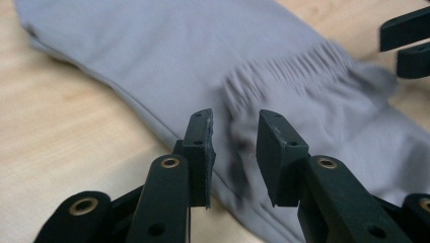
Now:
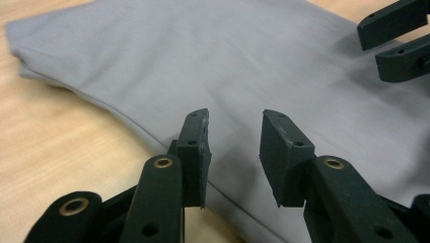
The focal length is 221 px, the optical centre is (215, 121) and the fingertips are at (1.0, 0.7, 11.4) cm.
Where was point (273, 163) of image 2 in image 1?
[268, 162]
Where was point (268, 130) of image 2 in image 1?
[263, 129]
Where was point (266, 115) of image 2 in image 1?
[262, 115]
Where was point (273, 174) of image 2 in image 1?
[268, 173]
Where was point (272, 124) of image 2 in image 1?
[267, 124]
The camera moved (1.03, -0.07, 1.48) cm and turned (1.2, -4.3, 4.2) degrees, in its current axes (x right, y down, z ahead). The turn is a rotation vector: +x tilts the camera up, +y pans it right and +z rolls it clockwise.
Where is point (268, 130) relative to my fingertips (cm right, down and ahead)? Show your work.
Match in image 1: (263, 129)
Lens distortion: small
Corrected for the turn = (263, 129) rotated by (-1.2, 4.3, -4.2) degrees = (281, 130)
Shift in x = 281 - 268 = 13 px
Pixels from centre = 281 - 215 = 66 px
Depth = (focal length * move right - pixels from centre * move ahead) / shift = (221 * 1.03 - 66 * 1.48) / 13 = (227.63 - 97.68) / 13 = 129.95 / 13 = 10.0 cm
Right of the camera = (x - centre x) * depth / focal length = (268 - 215) * 10.0 / 221 = 2.4 cm
Down from the camera = (y - centre y) * depth / focal length = (130 - 121) * 10.0 / 221 = 0.4 cm
Offset = (right, down, depth) - fingertips = (2.4, 0.4, 10.0) - (1.0, 0.7, 11.4) = (1.4, -0.3, -1.4) cm
If I closed now, would that point be between the fingertips? yes
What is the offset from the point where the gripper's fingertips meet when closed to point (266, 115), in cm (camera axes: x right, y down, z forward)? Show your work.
Match in image 1: (262, 115)
Lens distortion: small
Corrected for the turn = (262, 115) rotated by (-1.2, 4.3, -4.2) degrees = (279, 115)
Shift in x = 279 - 266 = 13 px
Pixels from centre = 279 - 215 = 64 px
Depth = (focal length * move right - pixels from centre * move ahead) / shift = (221 * 1.03 - 64 * 1.48) / 13 = (227.63 - 94.72) / 13 = 132.91 / 13 = 10.2 cm
Right of the camera = (x - centre x) * depth / focal length = (266 - 215) * 10.2 / 221 = 2.4 cm
Down from the camera = (y - centre y) * depth / focal length = (115 - 121) * 10.2 / 221 = -0.3 cm
Offset = (right, down, depth) - fingertips = (2.4, -0.3, 10.2) - (1.0, 0.7, 11.4) = (1.4, -1.0, -1.2) cm
If I closed now, would that point be between the fingertips? maybe
